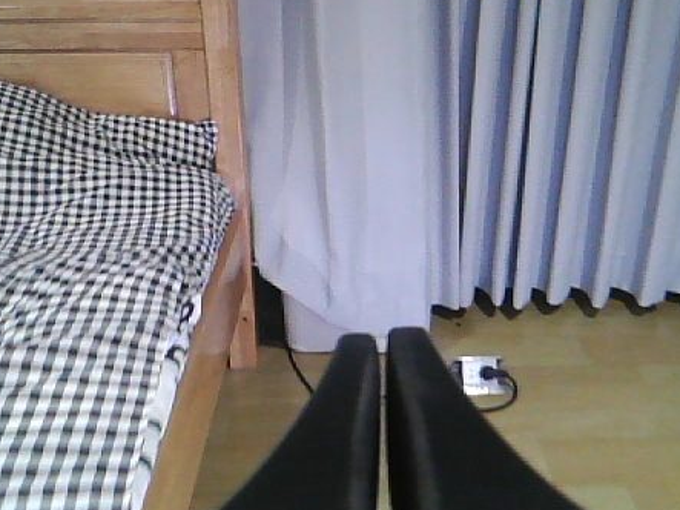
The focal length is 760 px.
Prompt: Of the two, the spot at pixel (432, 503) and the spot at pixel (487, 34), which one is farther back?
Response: the spot at pixel (487, 34)

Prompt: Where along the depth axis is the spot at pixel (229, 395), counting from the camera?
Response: 1.70m

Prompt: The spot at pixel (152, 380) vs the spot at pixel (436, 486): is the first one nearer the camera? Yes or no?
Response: no

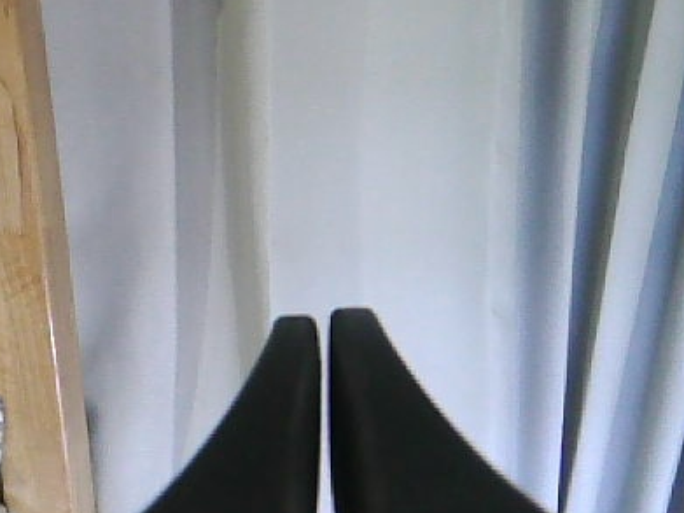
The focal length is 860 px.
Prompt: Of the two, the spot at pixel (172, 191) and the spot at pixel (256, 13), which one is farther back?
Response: the spot at pixel (172, 191)

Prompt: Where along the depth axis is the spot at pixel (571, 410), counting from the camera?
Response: 1.01m

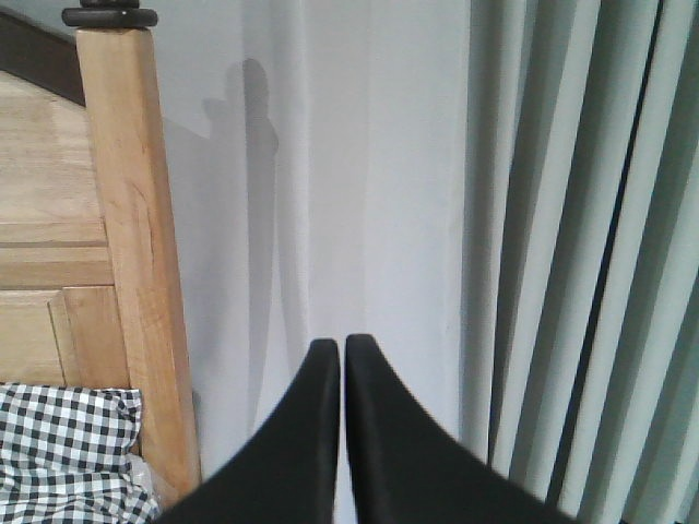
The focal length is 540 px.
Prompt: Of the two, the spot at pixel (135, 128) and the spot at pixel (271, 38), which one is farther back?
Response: the spot at pixel (271, 38)

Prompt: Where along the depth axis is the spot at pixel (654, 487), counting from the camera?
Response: 1.09m

